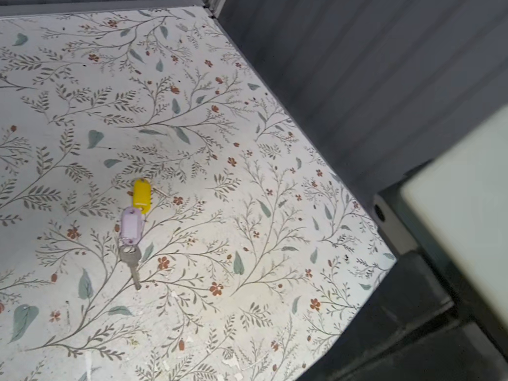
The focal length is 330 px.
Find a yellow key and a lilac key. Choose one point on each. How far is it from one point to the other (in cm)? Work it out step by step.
Yellow key: at (144, 188), depth ≈ 43.9 cm
Lilac key: at (134, 221), depth ≈ 41.2 cm
Offset across the image ≈ 4.0 cm
Depth offset = 43.9 − 41.2 = 2.7 cm
Total distance = √(offset across the image² + depth offset²) = √(4.0² + 2.7²) = 4.8 cm
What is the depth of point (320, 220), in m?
0.595
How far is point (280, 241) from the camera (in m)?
0.524
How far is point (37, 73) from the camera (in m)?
0.444
